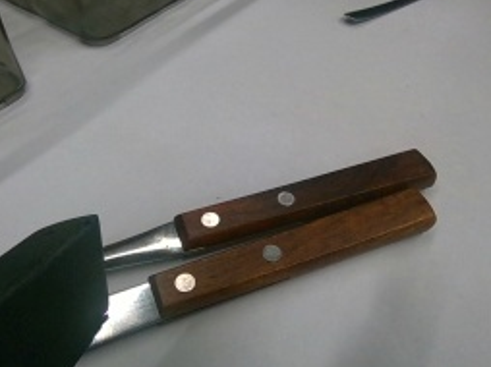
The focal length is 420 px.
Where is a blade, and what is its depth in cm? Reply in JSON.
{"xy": [132, 313], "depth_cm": 12.1}
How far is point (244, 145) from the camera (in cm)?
17.3
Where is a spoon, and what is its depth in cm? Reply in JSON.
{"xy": [366, 14], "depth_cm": 24.3}
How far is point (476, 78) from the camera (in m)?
0.222
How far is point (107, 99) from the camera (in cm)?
18.0
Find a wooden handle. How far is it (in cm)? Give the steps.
Position in the image: (265, 261)
Edge pixels: (155, 298), (428, 206)
Size in pixels = √((428 - 155)² + (298 - 206)²) = 288 px
Physical size ≈ 9.8 cm
Depth = focal length · physical size / size in pixels = 420 · 9.8 / 288 = 14.3 cm
